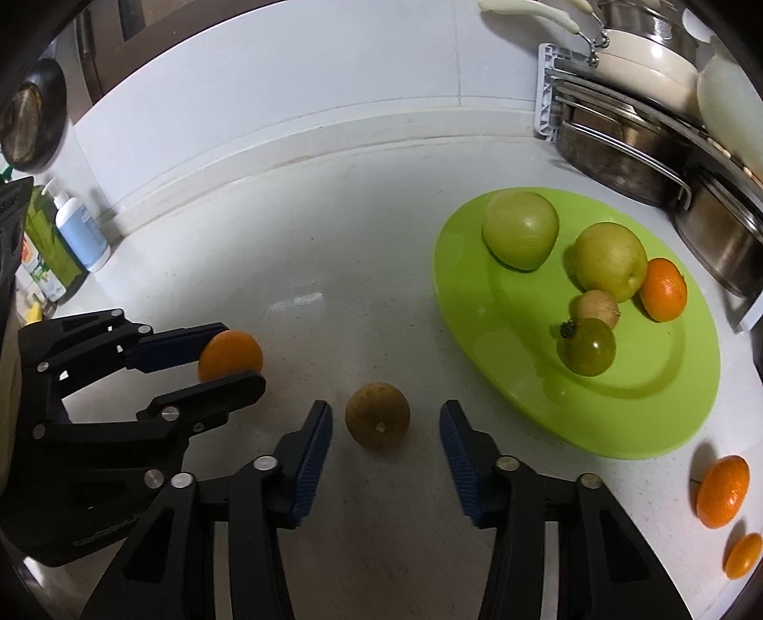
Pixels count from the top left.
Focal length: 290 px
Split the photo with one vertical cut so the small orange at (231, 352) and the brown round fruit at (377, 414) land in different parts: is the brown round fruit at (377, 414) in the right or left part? right
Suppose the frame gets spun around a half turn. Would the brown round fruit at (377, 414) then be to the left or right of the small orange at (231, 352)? left
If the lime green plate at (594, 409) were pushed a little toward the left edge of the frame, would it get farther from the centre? no
